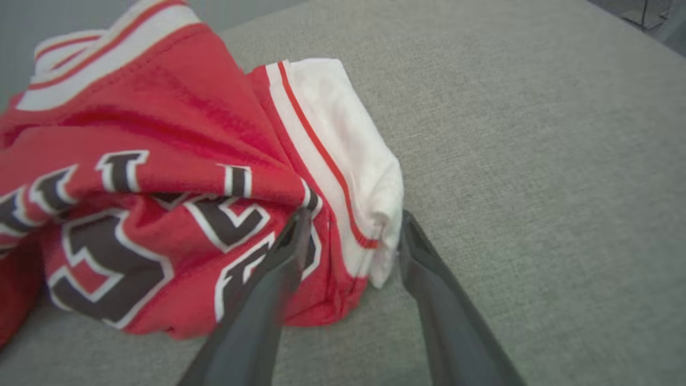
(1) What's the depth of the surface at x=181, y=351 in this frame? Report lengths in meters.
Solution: Roughly 0.106 meters.
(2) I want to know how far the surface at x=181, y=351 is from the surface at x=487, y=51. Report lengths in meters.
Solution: Around 0.255 meters.
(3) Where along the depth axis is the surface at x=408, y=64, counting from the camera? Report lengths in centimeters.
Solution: 18.9 centimeters or so.
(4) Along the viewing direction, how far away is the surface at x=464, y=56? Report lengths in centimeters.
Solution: Around 18.8 centimeters.
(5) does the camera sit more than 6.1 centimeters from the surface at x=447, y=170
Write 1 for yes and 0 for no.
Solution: 1
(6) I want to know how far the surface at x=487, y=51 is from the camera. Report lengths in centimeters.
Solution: The camera is 19.0 centimeters from the surface at x=487, y=51.
